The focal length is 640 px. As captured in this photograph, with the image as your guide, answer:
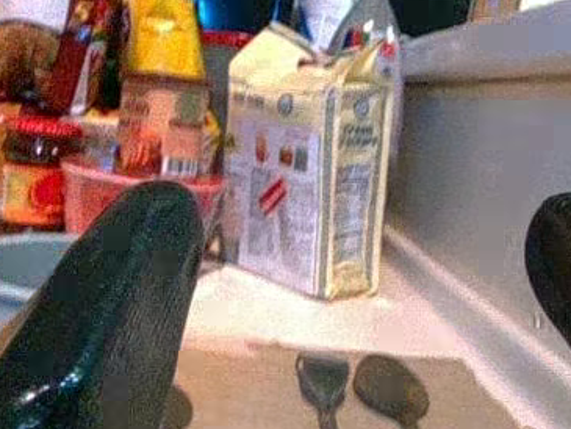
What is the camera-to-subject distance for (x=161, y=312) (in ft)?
0.272

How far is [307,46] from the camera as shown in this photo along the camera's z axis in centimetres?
55.5

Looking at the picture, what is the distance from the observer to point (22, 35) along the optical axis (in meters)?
0.537

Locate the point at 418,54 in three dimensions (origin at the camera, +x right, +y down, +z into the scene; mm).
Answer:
(120, -144, 556)

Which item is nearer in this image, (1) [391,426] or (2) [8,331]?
(2) [8,331]

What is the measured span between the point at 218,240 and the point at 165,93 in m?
0.166

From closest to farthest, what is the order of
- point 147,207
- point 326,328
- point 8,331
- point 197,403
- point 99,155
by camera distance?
point 8,331, point 147,207, point 197,403, point 326,328, point 99,155

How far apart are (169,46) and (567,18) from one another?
35.0 cm

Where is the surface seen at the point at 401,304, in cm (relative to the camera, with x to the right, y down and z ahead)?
(9.7, 7.4, 52.9)

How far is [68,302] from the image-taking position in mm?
69

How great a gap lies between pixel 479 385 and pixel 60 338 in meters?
0.353

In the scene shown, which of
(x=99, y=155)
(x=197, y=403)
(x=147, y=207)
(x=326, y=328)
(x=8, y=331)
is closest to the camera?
(x=8, y=331)

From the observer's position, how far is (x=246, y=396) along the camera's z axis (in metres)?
0.324

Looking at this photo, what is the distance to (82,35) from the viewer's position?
545 millimetres

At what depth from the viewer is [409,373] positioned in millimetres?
373

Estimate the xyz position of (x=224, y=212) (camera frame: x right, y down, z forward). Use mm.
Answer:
(-53, -3, 569)

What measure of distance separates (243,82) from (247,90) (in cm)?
1.8

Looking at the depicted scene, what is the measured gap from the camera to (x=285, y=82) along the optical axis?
0.521 meters

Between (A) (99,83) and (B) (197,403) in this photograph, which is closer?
(B) (197,403)

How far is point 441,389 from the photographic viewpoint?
0.368 meters

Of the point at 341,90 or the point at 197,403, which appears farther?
the point at 341,90

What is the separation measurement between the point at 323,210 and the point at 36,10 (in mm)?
292

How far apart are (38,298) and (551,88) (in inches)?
14.99
